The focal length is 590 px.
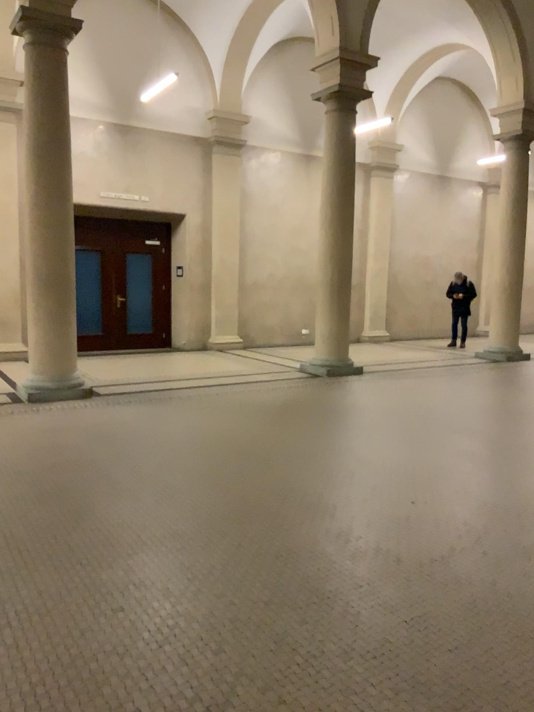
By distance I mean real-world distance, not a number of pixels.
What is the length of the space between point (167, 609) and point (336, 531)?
1.15 m

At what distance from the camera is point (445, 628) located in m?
2.41

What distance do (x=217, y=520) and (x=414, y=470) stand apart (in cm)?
164

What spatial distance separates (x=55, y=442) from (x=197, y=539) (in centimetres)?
225

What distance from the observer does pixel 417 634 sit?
2367 mm

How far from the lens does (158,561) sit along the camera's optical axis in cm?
291

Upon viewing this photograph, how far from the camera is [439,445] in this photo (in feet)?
16.1

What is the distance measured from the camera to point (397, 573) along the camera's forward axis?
2.85m

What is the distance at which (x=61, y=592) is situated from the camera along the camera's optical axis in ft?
8.56

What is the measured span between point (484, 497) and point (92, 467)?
2.72 m

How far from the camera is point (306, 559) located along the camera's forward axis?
297 cm

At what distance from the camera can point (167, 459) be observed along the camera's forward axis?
4.52 m

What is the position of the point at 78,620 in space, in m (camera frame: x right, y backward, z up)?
(-0.76, -2.40, -1.10)

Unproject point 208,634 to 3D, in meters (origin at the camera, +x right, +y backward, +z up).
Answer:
(-0.23, -2.33, -1.12)

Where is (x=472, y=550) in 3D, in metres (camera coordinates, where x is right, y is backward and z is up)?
(1.09, -3.12, -1.06)

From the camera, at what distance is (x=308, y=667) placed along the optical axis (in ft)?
7.07
